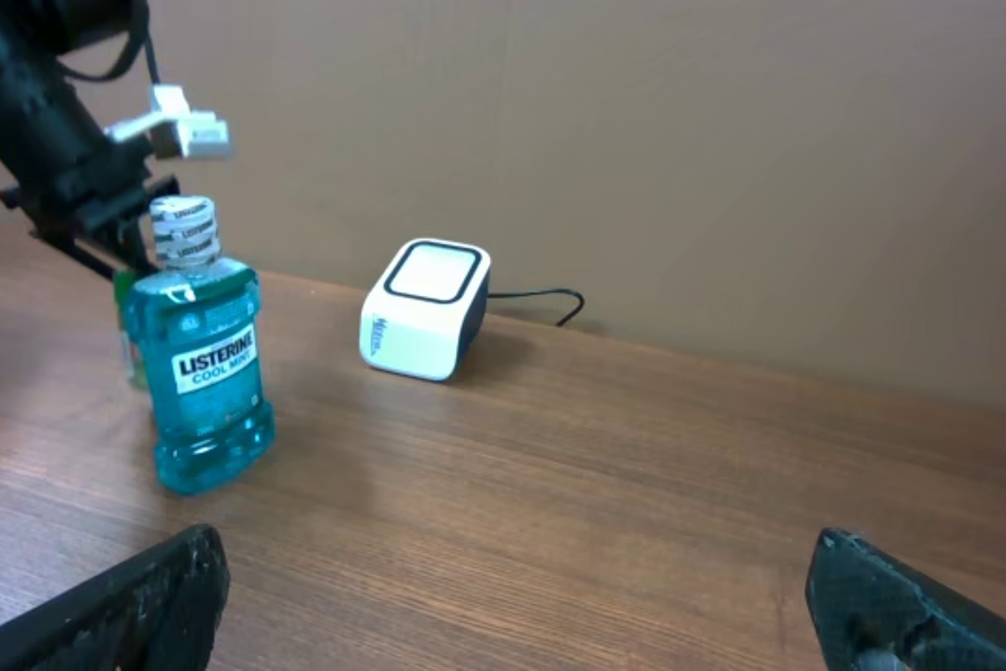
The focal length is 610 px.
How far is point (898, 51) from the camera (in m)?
0.499
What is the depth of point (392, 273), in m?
0.541
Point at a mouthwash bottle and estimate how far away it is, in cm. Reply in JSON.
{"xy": [190, 304], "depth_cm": 32.4}
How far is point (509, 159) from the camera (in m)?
0.619
